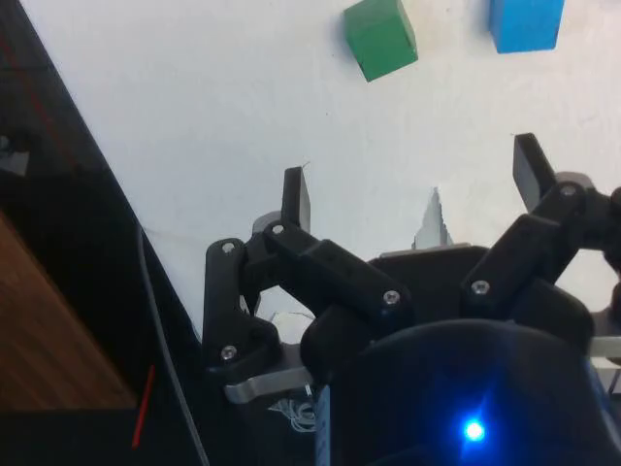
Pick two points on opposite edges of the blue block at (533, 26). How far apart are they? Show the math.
Actual size ≈ 5.9 cm
Edges: (489, 26), (559, 26)
Size in pixels = 559 − 489 = 70 px
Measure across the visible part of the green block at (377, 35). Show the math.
Actual size ≈ 5.3 cm
Edges: (351, 47), (409, 22)
Size in pixels = √((409 − 351)² + (47 − 22)²) = 63 px
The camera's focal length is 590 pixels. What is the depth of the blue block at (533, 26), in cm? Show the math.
Depth = focal length × actual size / size in pixels = 590 × 5.9 / 70 = 49.7 cm
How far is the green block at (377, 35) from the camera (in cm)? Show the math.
Depth = focal length × actual size / size in pixels = 590 × 5.3 / 63 = 49.6 cm
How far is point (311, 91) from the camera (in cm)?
60.1
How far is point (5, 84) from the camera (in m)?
1.506
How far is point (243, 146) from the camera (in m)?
0.655
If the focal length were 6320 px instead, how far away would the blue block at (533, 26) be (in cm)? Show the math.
Depth = focal length × actual size / size in pixels = 6320 × 5.9 / 70 = 532.7 cm
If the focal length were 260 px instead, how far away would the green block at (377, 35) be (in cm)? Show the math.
Depth = focal length × actual size / size in pixels = 260 × 5.3 / 63 = 21.9 cm
